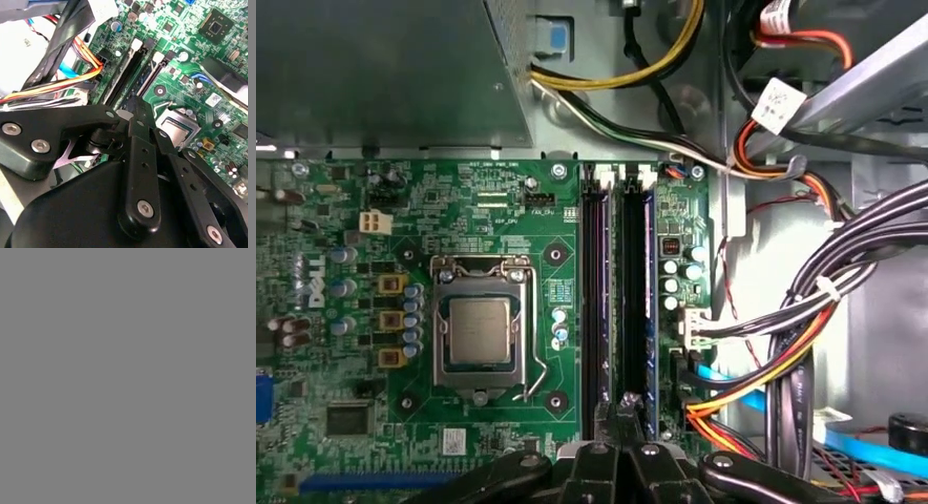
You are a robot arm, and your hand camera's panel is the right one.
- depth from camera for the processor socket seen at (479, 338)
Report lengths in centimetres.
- 20.5 centimetres
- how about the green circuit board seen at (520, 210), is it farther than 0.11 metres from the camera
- yes
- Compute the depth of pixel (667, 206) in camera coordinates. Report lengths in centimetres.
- 21.7 centimetres
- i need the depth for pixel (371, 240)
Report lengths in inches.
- 8.3 inches
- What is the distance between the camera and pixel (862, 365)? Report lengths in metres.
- 0.237 metres
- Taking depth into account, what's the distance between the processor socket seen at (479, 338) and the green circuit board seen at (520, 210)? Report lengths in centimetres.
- 6.8 centimetres
